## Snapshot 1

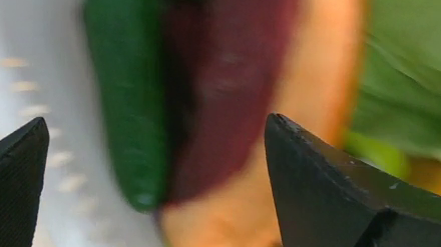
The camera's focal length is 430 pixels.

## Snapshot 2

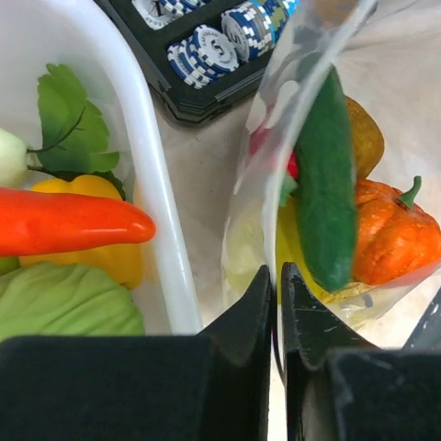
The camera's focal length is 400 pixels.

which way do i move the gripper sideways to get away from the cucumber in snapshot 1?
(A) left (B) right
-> (B)
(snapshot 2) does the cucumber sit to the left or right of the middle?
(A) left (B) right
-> (B)
